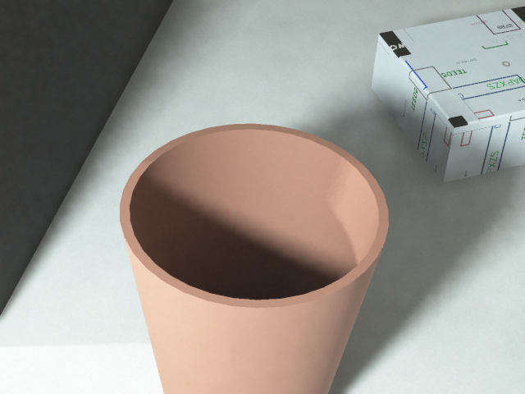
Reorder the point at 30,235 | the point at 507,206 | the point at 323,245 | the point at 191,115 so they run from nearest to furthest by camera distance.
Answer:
the point at 323,245, the point at 30,235, the point at 507,206, the point at 191,115

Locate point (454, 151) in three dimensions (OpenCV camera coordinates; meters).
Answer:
(0.081, -0.019, 0.465)

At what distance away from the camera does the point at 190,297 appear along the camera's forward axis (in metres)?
0.30

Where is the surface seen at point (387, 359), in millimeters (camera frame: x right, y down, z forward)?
(46, 60, 403)

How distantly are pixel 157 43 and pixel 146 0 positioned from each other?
2.8 centimetres

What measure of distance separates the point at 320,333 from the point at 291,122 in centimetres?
19.8

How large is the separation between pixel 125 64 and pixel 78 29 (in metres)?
0.08

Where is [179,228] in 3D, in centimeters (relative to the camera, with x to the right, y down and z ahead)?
(-2.8, 1.1, 36.8)

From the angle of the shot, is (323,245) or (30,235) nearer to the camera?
(323,245)

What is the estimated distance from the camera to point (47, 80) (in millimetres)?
414

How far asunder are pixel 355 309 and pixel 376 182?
0.04 m

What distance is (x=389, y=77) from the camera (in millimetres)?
505

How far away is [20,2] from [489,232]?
0.21 metres

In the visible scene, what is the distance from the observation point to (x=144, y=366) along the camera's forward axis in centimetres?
39.6

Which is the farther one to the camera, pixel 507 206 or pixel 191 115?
pixel 191 115

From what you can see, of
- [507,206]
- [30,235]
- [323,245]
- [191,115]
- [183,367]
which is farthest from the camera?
[191,115]

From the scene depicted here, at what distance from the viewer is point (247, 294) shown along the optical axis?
1.304 feet

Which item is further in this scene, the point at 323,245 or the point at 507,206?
the point at 507,206

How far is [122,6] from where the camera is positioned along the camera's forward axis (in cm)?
48.9

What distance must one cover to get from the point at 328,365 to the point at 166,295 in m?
0.06

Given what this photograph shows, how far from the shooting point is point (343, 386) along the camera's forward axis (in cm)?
39.3

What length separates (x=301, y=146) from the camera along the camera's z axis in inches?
14.11

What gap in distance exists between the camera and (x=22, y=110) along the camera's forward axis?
39.4 centimetres
